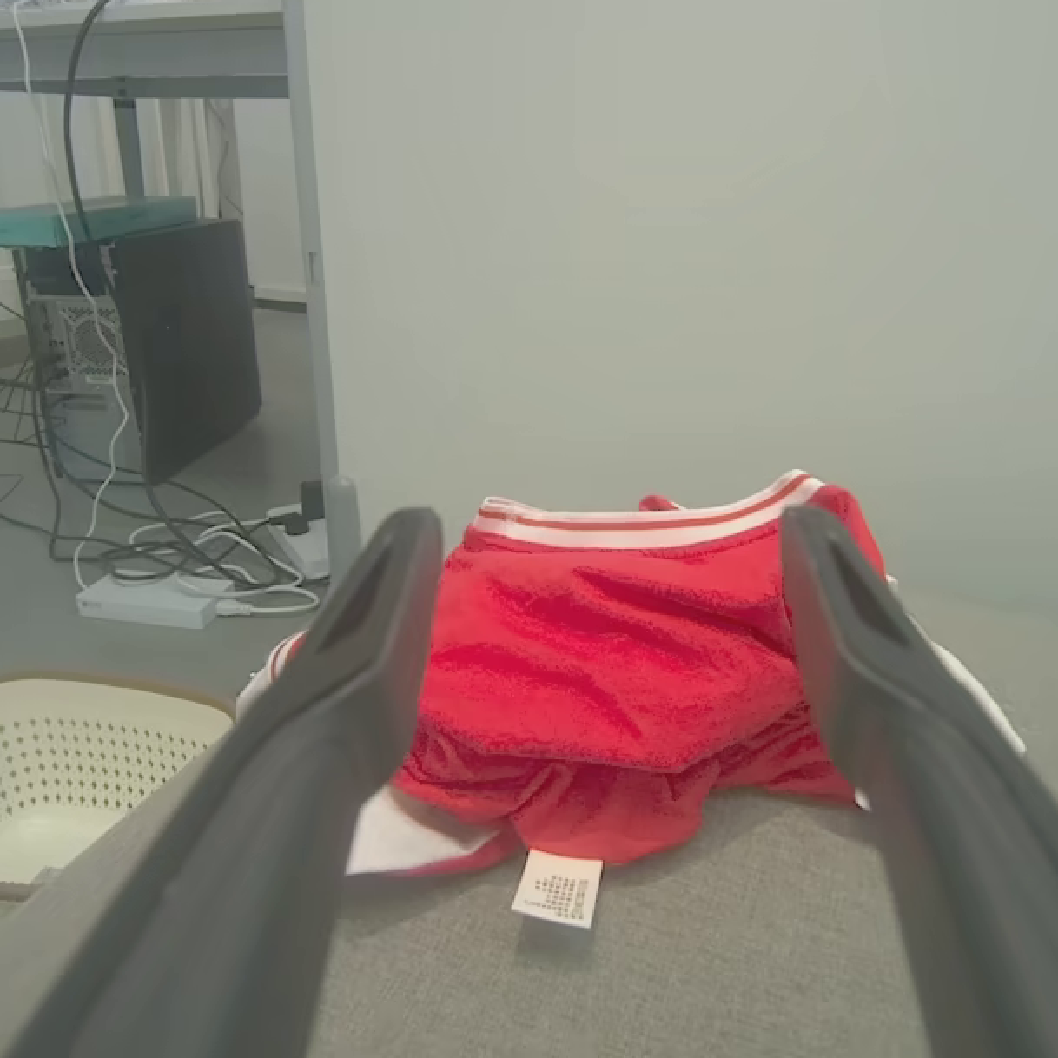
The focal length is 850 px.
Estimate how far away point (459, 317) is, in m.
0.875
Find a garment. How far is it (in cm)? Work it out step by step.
Position in the image: (600, 648)
Endpoints: (598, 512), (628, 860)
Span in the image = √((628 - 598)² + (860 - 512)²) = 349 px
True span ≈ 13.3 cm
Distance = focal length · true span / span in the image = 850 · 13.3 / 349 = 32.4 cm
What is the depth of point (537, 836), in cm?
28.5
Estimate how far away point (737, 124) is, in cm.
72.6
